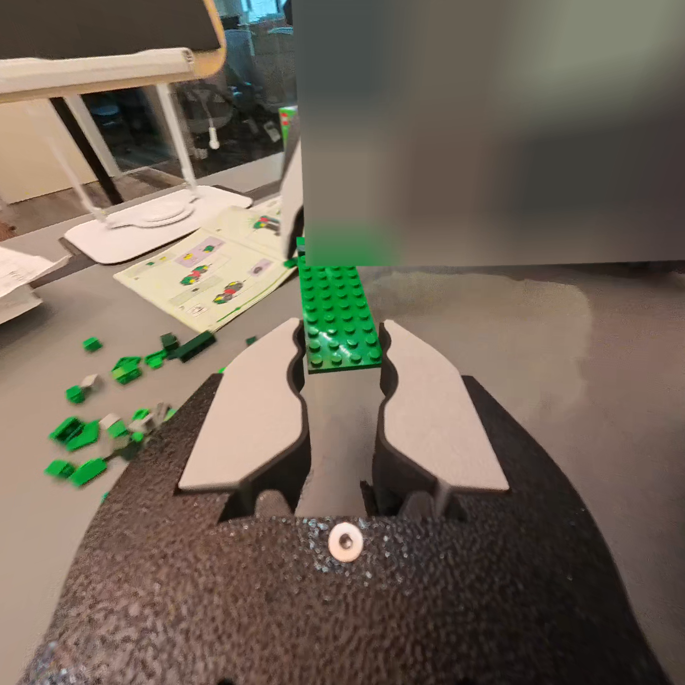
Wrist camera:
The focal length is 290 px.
Question: Less than 20 cm between the lens and the surface at column 175, row 6? Return a boolean.
Answer: False

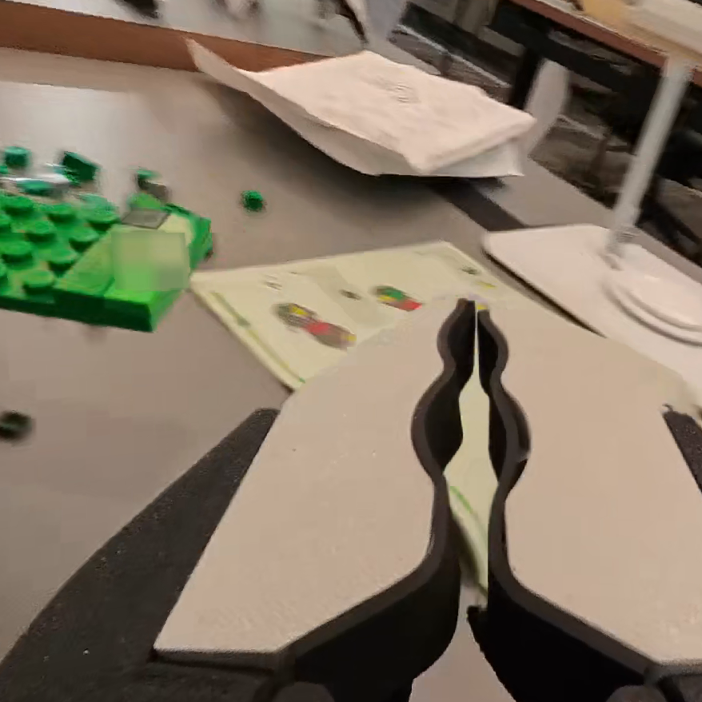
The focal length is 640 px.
Question: Less than 10 cm between the lens and the surface at column 251, row 592? Return a boolean.
Answer: True

